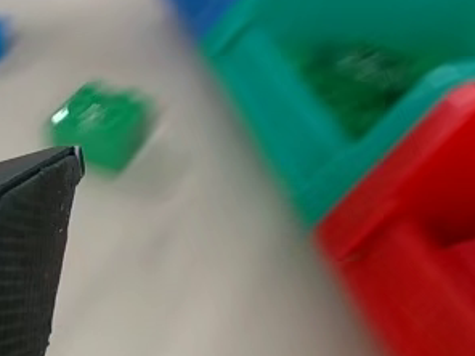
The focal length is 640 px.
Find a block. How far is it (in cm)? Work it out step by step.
Pixel: (105, 121)
Edge pixels: (65, 101), (141, 144)
Size in pixels = √((141 − 65)² + (144 − 101)²) = 87 px
Real size ≈ 3.5 cm
Depth = focal length × real size / size in pixels = 640 × 3.5 / 87 = 25.7 cm
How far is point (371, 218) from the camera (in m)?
0.183
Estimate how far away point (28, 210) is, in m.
0.079
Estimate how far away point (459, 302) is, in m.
0.161
